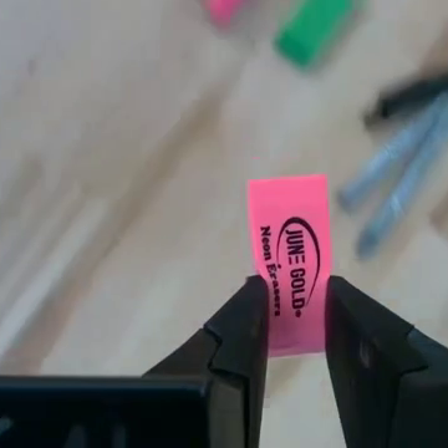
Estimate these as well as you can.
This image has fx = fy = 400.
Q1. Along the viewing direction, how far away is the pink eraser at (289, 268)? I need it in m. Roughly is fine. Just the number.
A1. 0.10

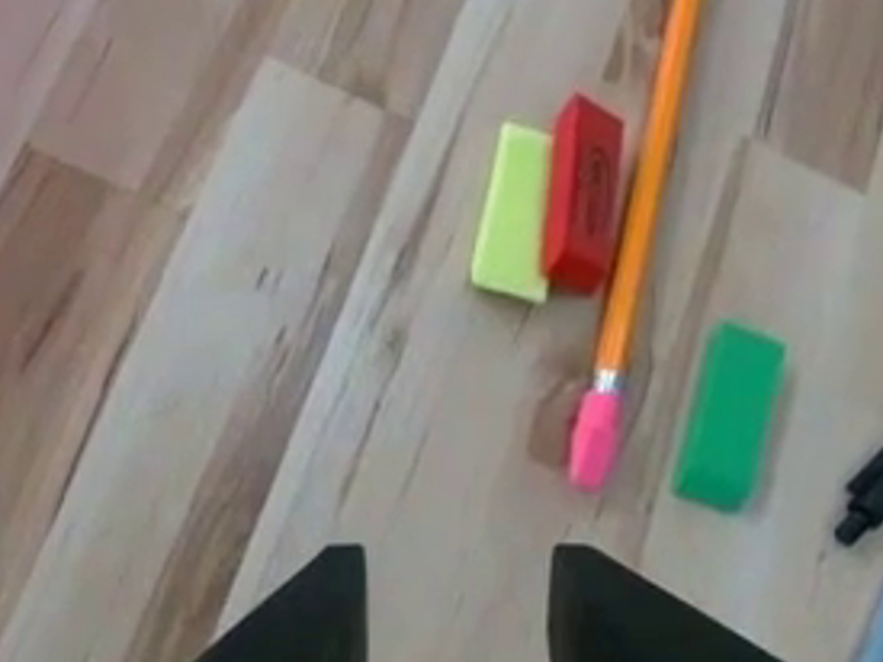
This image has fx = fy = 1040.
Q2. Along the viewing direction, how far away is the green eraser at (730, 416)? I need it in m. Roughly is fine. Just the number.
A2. 0.28

